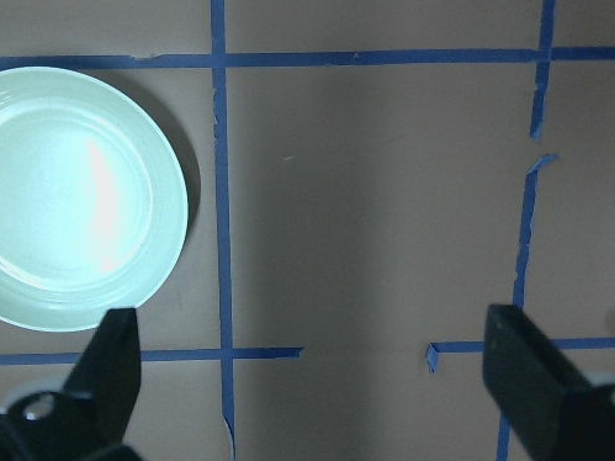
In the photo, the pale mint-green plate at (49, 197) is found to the left of the gripper.
